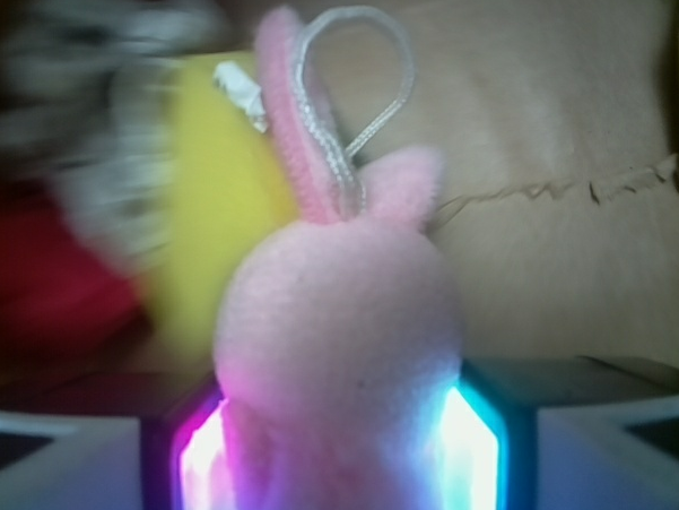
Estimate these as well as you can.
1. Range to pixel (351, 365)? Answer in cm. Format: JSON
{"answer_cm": 7.3}
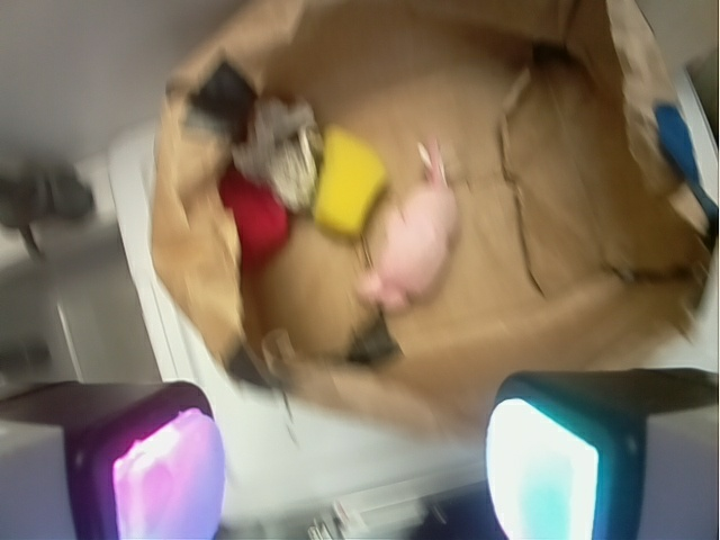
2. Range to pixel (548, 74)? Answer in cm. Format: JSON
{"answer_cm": 23.3}
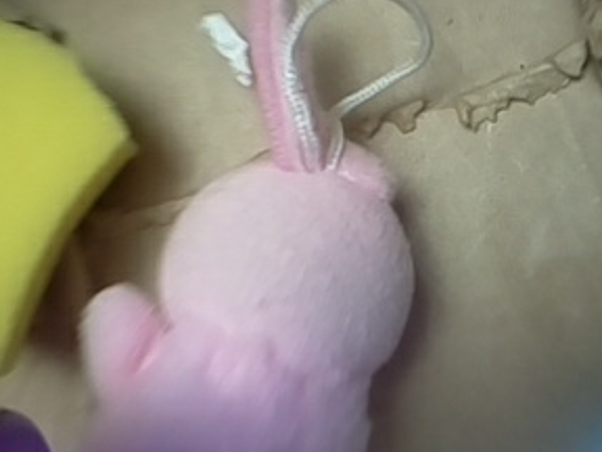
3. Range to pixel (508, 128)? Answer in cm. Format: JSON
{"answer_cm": 12.3}
